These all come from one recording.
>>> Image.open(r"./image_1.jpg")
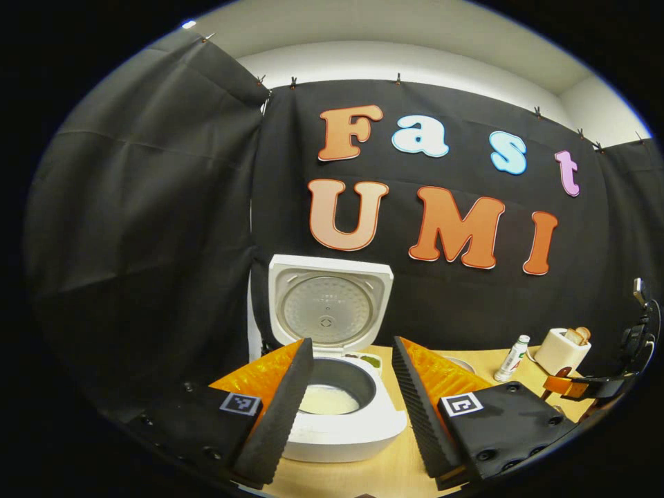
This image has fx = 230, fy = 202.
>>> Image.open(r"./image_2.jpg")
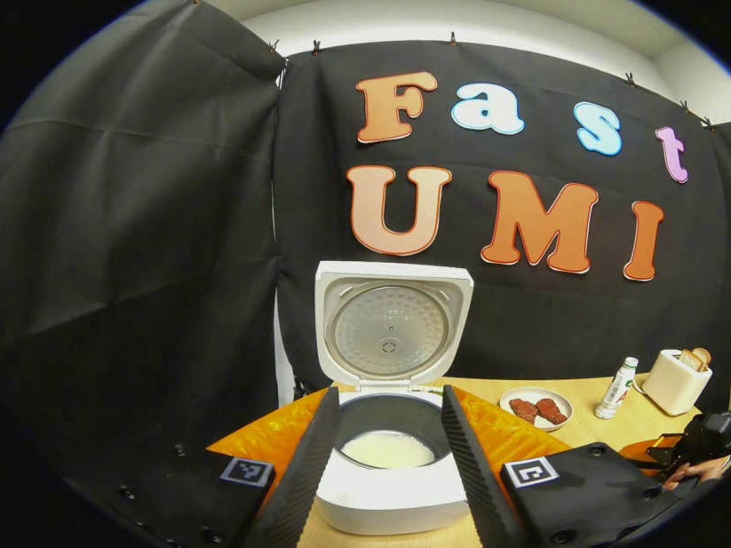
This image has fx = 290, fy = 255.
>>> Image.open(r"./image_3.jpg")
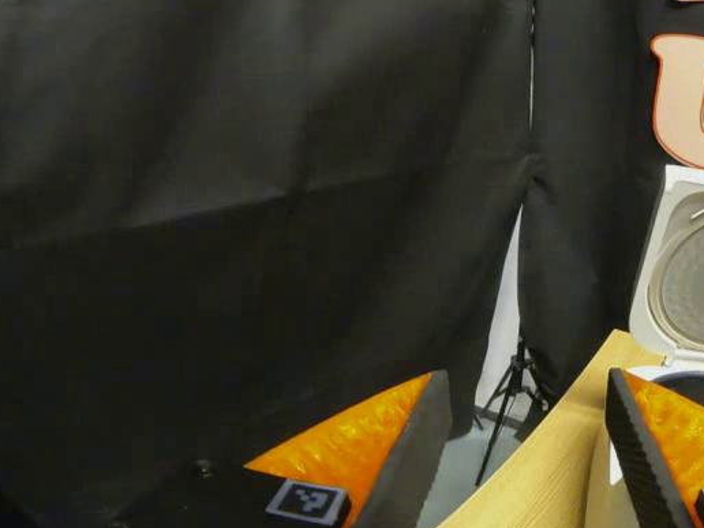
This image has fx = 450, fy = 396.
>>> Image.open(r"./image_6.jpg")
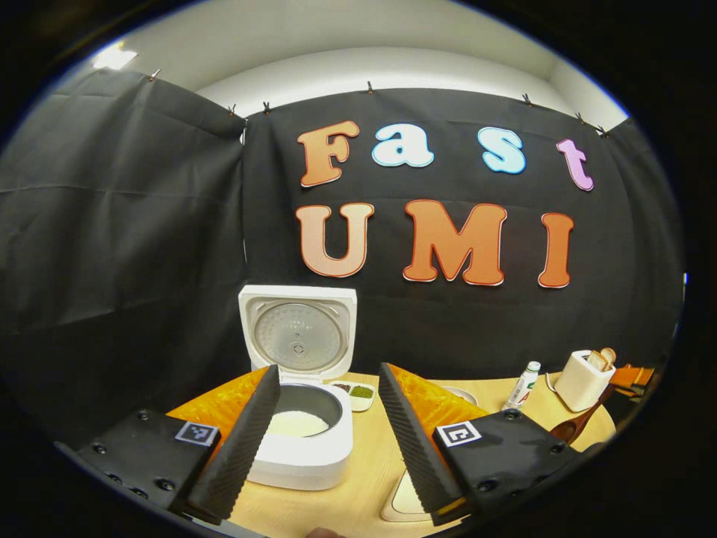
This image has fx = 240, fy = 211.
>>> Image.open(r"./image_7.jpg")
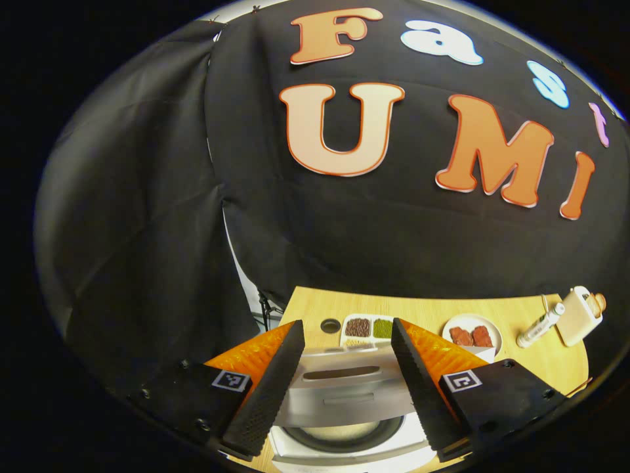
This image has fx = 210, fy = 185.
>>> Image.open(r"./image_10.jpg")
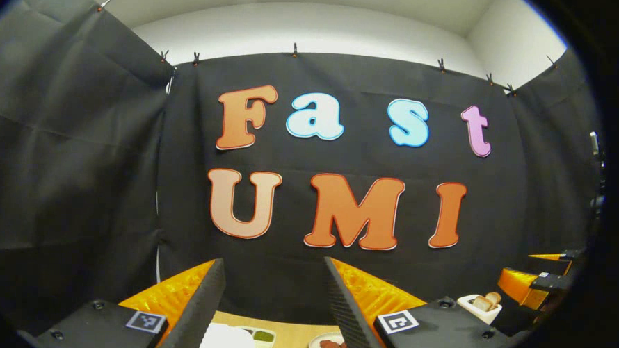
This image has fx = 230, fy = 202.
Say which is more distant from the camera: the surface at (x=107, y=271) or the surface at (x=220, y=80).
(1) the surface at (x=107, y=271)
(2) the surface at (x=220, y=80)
(2) the surface at (x=220, y=80)
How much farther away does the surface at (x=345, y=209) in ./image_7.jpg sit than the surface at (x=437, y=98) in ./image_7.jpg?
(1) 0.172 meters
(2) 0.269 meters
(2) 0.269 meters
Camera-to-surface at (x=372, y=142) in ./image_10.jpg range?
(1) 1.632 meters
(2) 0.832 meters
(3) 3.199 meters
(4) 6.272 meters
(2) 0.832 meters
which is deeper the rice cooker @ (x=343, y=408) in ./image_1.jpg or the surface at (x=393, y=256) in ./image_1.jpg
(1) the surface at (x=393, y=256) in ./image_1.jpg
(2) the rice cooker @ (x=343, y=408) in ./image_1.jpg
(1) the surface at (x=393, y=256) in ./image_1.jpg
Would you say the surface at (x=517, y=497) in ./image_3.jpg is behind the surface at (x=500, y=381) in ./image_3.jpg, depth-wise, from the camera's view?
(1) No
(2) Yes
(1) No
